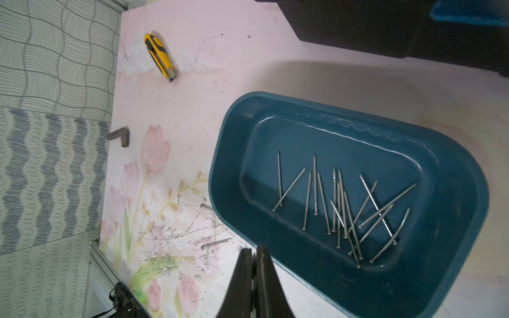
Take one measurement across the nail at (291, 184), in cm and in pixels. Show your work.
Actual size: about 7.6 cm
Edges: (272, 211), (305, 167)
Size in pixels = sqrt((305 - 272)^2 + (211 - 167)^2) = 55 px
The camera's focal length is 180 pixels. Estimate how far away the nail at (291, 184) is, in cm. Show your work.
Distance from the camera = focal length * actual size / size in pixels = 180 * 7.6 / 55 = 24.9 cm
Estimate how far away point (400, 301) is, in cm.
15.5
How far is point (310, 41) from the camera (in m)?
0.235
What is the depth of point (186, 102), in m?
0.374
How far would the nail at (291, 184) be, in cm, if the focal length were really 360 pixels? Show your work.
Distance from the camera = focal length * actual size / size in pixels = 360 * 7.6 / 55 = 49.7 cm
